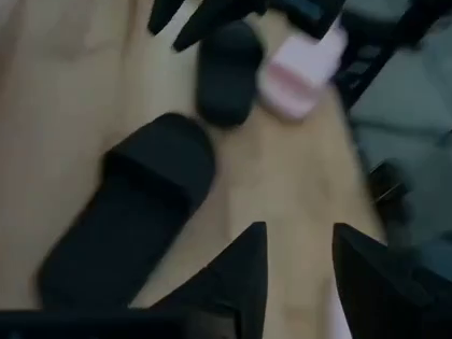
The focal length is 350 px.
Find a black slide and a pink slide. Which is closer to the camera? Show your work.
Black slide: at (157, 167), depth ≈ 33.1 cm
Pink slide: at (299, 70), depth ≈ 51.3 cm
Depths: 33.1 < 51.3
Closer: black slide
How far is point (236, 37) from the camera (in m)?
0.54
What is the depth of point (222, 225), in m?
0.38
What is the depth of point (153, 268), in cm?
30.7
